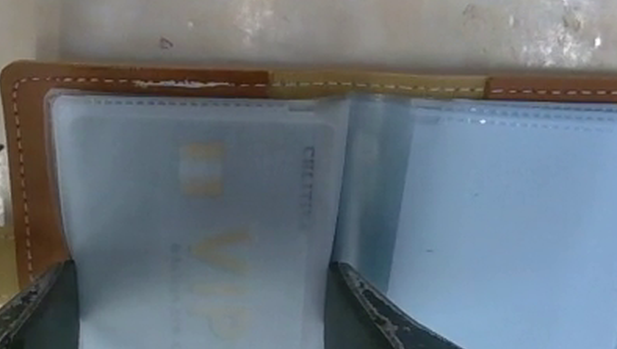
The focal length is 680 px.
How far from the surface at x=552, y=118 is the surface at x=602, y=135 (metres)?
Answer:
0.011 metres
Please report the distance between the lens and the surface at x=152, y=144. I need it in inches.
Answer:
5.4 inches
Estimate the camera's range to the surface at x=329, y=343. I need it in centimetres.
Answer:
12.8 centimetres
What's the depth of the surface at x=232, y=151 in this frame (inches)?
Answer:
5.4 inches
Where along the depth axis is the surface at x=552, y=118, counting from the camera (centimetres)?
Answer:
14.4 centimetres
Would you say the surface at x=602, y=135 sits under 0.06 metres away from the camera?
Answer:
No
